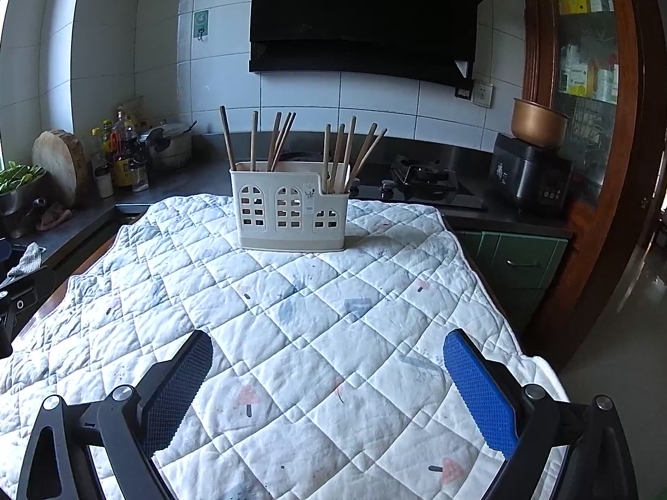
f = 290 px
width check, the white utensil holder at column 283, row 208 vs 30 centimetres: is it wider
no
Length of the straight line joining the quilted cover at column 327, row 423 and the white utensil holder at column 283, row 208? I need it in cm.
33.6 centimetres
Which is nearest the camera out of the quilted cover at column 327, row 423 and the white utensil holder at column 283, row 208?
the quilted cover
